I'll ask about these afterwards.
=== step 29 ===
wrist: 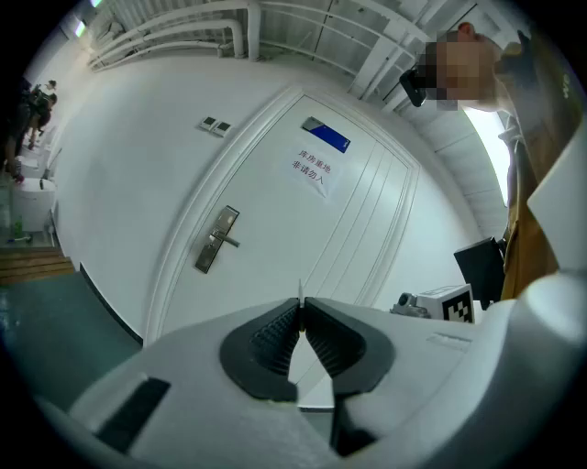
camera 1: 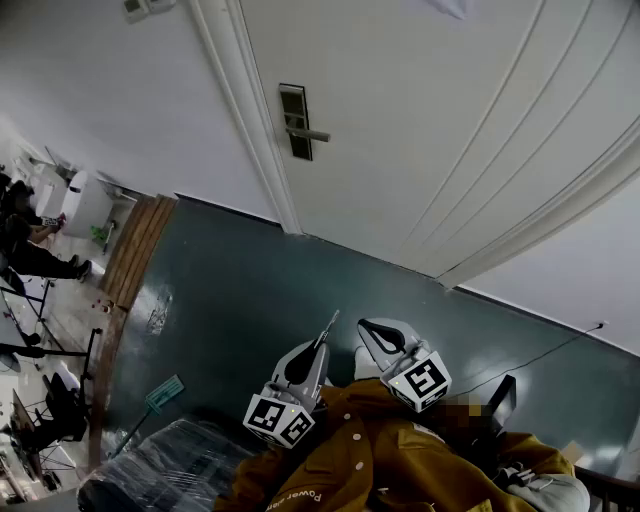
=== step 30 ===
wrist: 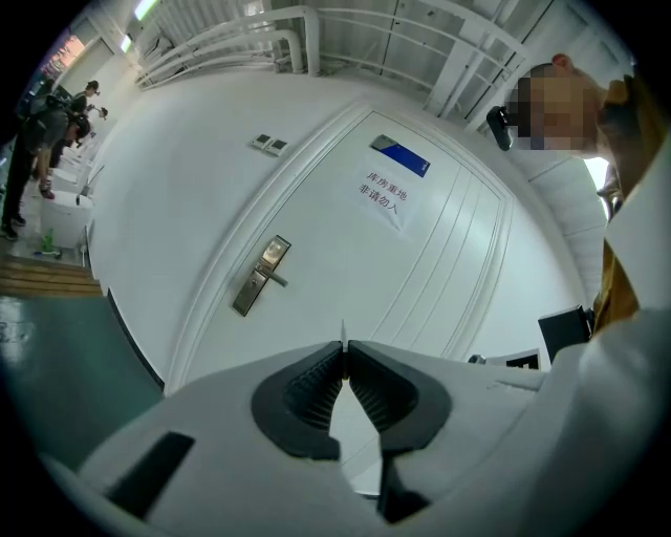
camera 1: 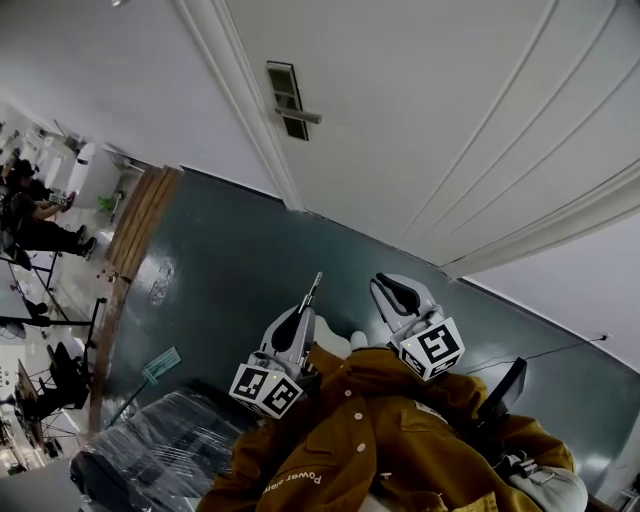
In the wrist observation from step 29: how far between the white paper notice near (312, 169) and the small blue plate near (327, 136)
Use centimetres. Roughly 24.6 cm.
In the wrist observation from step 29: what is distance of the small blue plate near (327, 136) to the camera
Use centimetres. Roughly 67.9 cm.
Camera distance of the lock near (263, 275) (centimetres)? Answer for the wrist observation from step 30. Roughly 55.6 cm.
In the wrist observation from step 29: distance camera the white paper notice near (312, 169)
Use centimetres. Roughly 66.3 cm.
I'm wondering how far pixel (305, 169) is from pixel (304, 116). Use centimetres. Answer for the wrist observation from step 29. Roughly 35.5 cm.
